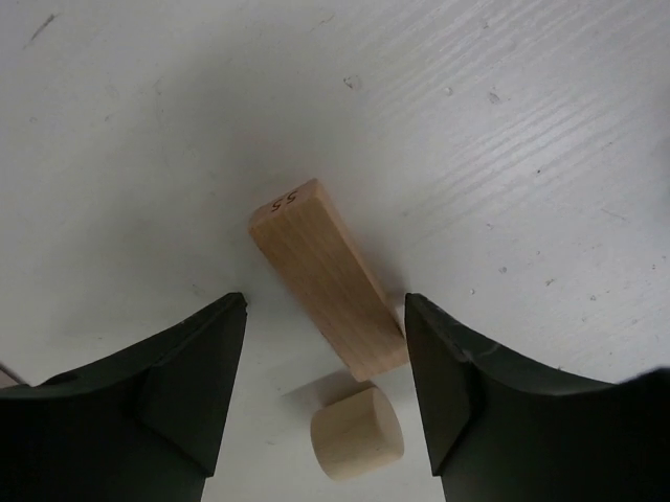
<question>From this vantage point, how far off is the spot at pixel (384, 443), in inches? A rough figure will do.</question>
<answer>6 inches.</answer>
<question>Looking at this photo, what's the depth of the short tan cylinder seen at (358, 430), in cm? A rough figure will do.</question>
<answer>Close to 16 centimetres.</answer>
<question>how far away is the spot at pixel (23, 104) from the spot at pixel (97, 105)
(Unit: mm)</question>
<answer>It comes to 21 millimetres.</answer>
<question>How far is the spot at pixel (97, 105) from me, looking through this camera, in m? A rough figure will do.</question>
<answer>Depth: 0.12 metres.</answer>
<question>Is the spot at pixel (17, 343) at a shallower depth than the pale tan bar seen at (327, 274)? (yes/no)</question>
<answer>No</answer>
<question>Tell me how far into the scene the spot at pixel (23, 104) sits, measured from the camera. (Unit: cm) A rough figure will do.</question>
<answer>Maybe 11 centimetres.</answer>
